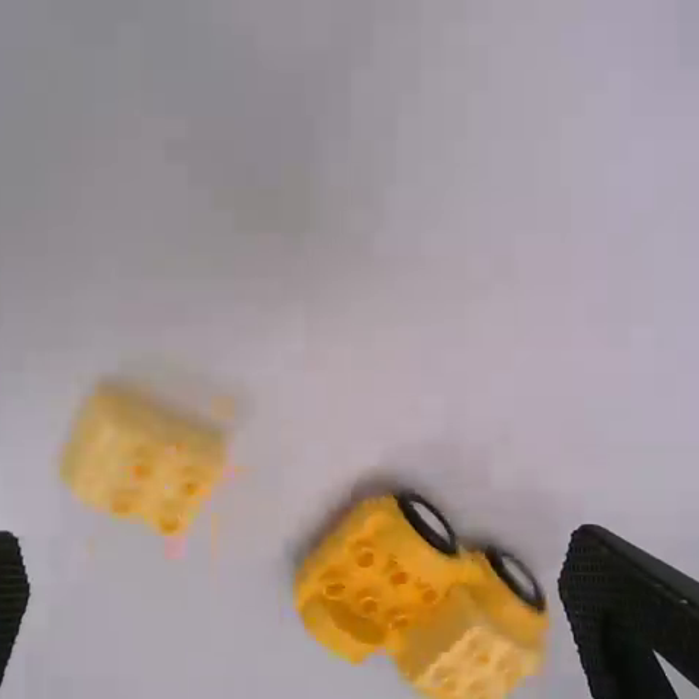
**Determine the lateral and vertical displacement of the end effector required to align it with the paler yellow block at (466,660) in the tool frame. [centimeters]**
Right: 5.7 cm, down: 10.1 cm.

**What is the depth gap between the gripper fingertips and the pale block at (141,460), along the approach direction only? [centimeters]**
6.4 cm.

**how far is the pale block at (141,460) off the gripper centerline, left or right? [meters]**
Left: 0.044 m.

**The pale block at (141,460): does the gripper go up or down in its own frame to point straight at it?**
Down.

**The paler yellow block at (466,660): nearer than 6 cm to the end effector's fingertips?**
Nope.

